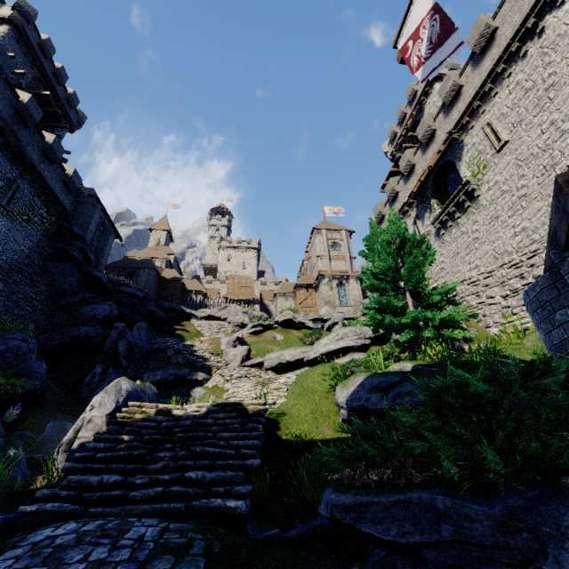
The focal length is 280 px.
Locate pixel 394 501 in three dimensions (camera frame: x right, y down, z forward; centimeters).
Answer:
(113, 224, 293)

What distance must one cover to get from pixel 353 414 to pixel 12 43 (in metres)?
41.0

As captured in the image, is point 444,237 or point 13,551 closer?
point 13,551

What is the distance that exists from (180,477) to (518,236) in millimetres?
18453

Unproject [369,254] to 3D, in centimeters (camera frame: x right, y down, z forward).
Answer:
(637, -223, 2133)

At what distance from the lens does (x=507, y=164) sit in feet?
52.2

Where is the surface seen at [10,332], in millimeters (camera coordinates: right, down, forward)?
(-14604, 2533, 15148)

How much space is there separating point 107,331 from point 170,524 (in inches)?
1008

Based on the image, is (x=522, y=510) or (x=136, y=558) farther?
(x=136, y=558)

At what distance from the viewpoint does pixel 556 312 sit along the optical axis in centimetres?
409

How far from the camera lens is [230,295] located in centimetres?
4544

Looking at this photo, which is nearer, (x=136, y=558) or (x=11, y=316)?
(x=136, y=558)

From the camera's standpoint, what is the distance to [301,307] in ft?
142

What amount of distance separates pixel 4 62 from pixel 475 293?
32190 millimetres

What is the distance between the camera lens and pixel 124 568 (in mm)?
2984

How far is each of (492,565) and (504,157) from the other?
19.9 metres

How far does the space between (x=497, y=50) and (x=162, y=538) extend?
25057 millimetres

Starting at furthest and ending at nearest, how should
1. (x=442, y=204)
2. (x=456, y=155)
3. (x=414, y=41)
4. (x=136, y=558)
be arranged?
(x=442, y=204) → (x=456, y=155) → (x=414, y=41) → (x=136, y=558)

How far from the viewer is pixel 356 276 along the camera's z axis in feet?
142

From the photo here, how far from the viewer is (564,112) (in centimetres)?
1304

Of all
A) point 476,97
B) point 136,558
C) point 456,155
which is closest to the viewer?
point 136,558

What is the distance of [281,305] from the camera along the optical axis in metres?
46.3

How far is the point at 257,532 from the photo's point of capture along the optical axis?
13.9ft
